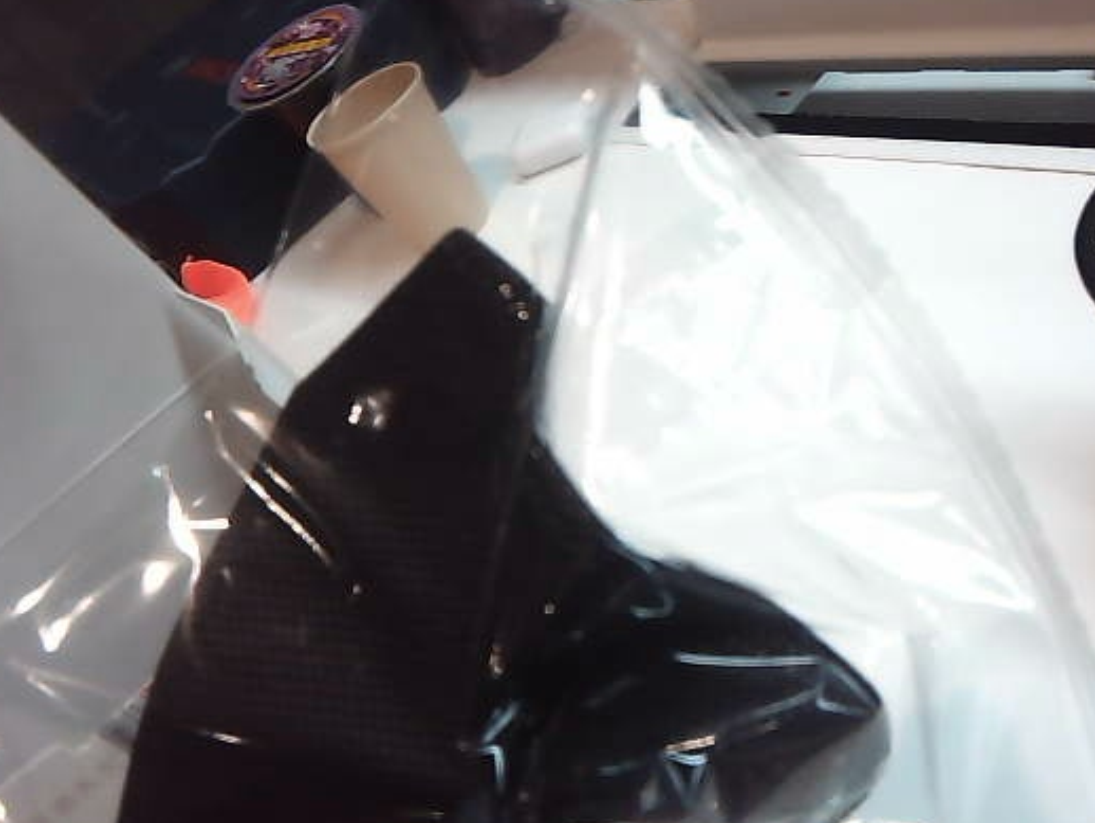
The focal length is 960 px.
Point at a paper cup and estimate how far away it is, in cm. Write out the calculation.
Location: (381, 134)
Endpoints: (354, 187), (450, 138)
Span in pixels = √((450 − 354)² + (187 − 138)²) = 108 px
Real span ≈ 6.2 cm
Distance = focal length × real span ÷ span in pixels = 960 × 6.2 ÷ 108 = 55.1 cm
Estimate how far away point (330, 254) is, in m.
0.664
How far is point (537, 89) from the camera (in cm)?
68.5
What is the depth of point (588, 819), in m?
0.089
